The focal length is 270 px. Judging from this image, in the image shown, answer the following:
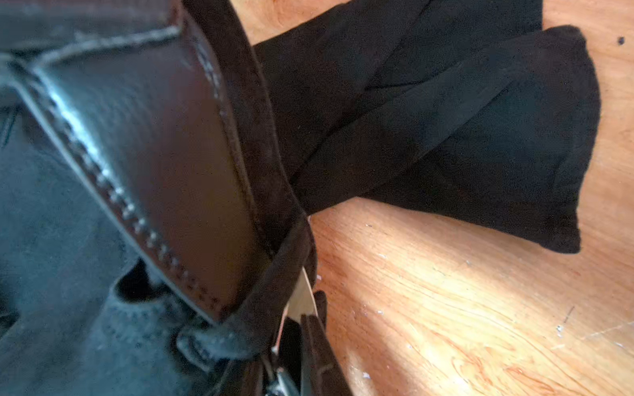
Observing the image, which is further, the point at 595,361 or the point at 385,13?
the point at 385,13

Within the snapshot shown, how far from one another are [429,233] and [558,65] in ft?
0.446

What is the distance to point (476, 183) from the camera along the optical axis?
0.666ft

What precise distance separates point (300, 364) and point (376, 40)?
8.84 inches

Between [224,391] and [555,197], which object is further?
[555,197]

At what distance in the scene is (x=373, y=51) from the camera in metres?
0.221

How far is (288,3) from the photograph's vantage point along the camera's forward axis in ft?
0.832

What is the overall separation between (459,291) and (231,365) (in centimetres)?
17.2

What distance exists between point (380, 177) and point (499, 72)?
0.344ft

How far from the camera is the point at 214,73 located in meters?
0.056

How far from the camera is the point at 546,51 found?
19.9 cm

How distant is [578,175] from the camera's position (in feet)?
0.636

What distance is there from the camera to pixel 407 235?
20.4 cm

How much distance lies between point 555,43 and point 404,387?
23.8 cm

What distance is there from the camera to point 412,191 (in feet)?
0.679

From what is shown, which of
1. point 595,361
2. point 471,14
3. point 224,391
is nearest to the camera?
point 224,391

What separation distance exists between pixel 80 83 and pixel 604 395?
10.72 inches

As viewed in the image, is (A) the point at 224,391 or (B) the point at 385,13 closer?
(A) the point at 224,391

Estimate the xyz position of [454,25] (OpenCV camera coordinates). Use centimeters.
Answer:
(10.5, -12.5, 21.7)

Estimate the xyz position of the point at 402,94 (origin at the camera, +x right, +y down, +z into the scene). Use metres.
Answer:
(0.064, -0.075, 0.214)

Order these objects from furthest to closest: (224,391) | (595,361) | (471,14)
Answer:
(471,14)
(595,361)
(224,391)

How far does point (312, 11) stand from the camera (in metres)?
0.248

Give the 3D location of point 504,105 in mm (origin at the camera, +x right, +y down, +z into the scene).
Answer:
(129, -61, 202)
